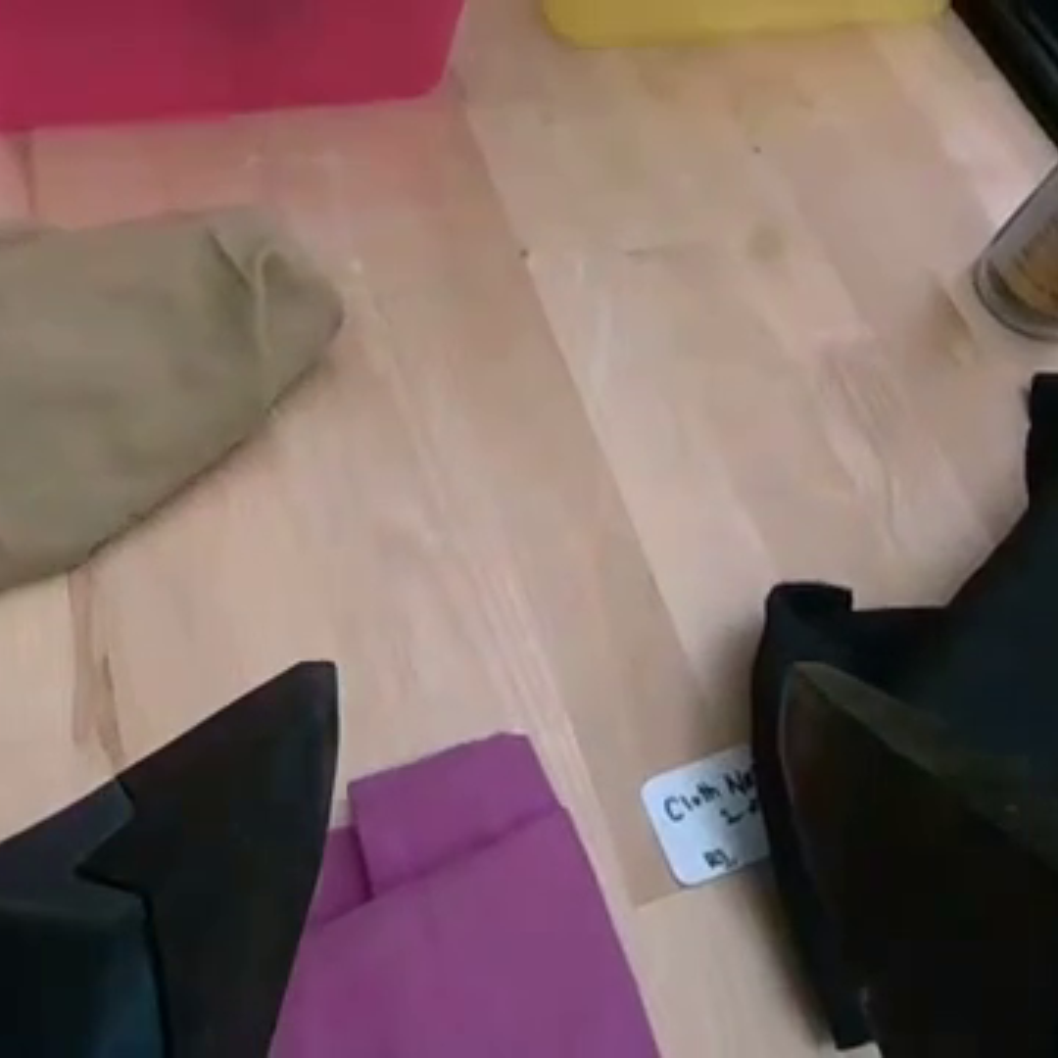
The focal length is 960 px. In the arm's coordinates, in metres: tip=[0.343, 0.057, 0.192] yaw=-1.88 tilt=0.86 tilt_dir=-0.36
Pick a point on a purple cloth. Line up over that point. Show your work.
Purple cloth: pixel (459, 965)
Spot straight below the gripper: (475, 898)
Offset right in the picture ≈ -0.004 m
Offset up in the picture ≈ -0.016 m
Picture right, in the arm's axes = (cos(yaw), sin(yaw)) = (cos(-1.88), sin(-1.88)) = (-0.304, -0.953)
Picture up, in the arm's axes = (-sin(yaw), cos(yaw)) = (0.953, -0.304)
Move = offset right × picture right + offset up × picture up = -0.004 × (-0.304, -0.953) + (-0.016) × (0.953, -0.304) = (-0.014, 0.009) m
Goal = tip + move = (0.343, 0.057) + (-0.014, 0.009) = (0.329, 0.066) m
Distance to move = √((-0.014)² + 0.009²) = 0.017 m
Lined up before moving (within 0.02 m)? 0.017 < 0.02, so yes
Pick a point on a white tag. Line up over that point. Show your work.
White tag: pixel (703, 794)
Spot straight below the gripper: (475, 898)
Offset right in the picture ≈ 0.076 m
Offset up in the picture ≈ 0.037 m
Picture right, in the arm's axes = (cos(yaw), sin(yaw)) = (cos(-1.88), sin(-1.88)) = (-0.304, -0.953)
Picture up, in the arm's axes = (-sin(yaw), cos(yaw)) = (0.953, -0.304)
Move = offset right × picture right + offset up × picture up = 0.076 × (-0.304, -0.953) + 0.037 × (0.953, -0.304) = (0.012, -0.084) m
Goal = tip + move = (0.343, 0.057) + (0.012, -0.084) = (0.355, -0.027) m
Distance to move = √(0.012² + (-0.084)²) = 0.085 m
Lined up before moving (within 0.02 m)? 0.085 ≥ 0.02, so no
